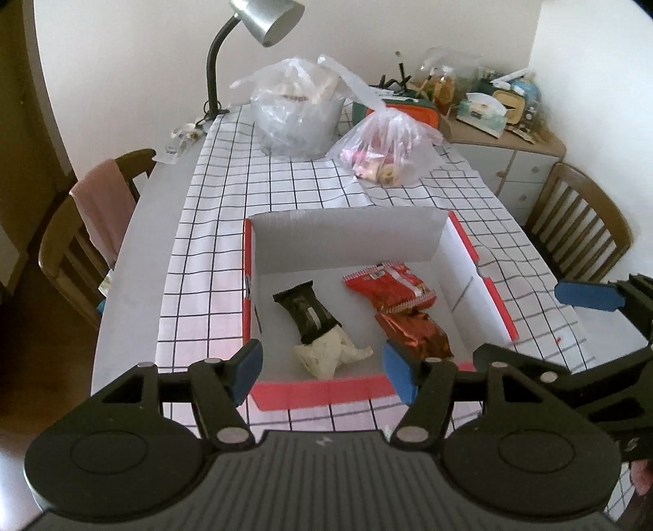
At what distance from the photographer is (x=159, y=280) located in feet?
1.36

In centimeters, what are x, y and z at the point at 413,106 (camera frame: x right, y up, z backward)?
(19.2, 35.2, -56.3)

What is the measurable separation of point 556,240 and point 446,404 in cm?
124.0

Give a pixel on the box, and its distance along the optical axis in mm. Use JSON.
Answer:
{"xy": [347, 244], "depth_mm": 412}

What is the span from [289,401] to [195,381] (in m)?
0.22

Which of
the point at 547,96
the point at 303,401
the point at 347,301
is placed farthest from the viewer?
the point at 547,96

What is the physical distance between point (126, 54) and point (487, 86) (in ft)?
3.90

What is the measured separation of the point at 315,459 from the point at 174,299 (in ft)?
1.31

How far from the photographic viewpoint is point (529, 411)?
5.9 centimetres

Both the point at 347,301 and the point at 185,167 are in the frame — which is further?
the point at 185,167

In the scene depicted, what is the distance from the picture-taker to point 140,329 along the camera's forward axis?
1.183 feet

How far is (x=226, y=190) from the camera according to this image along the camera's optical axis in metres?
0.56

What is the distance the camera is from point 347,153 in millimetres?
584

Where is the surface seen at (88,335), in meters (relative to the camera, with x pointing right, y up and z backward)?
(-1.141, -0.309, -1.140)

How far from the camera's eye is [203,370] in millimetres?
90

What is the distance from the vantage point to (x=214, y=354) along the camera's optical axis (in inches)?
13.71

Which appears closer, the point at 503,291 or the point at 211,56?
the point at 503,291

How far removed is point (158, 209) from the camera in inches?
20.45
